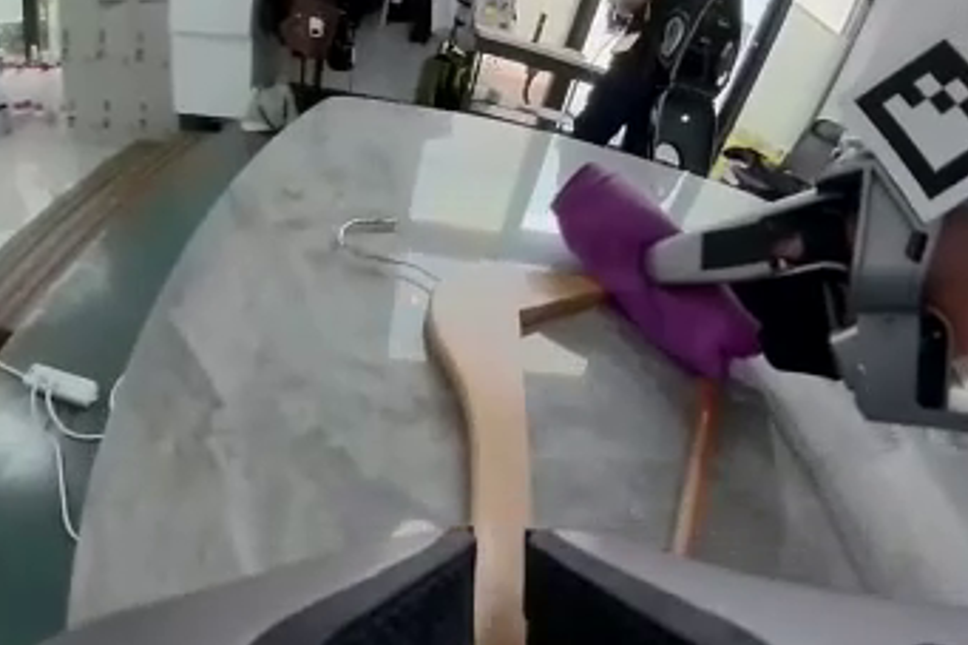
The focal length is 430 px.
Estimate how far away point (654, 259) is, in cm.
23.5
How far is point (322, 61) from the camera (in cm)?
194.8
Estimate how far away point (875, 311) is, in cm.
14.8
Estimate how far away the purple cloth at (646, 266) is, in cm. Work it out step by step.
Actual size ≈ 14.7 cm
Opposite edges: (571, 177), (728, 364)
Size in pixels = √((728 − 571)² + (364 − 177)²) = 244 px
Distance from the camera = focal length × actual size ÷ size in pixels = 430 × 14.7 ÷ 244 = 25.9 cm
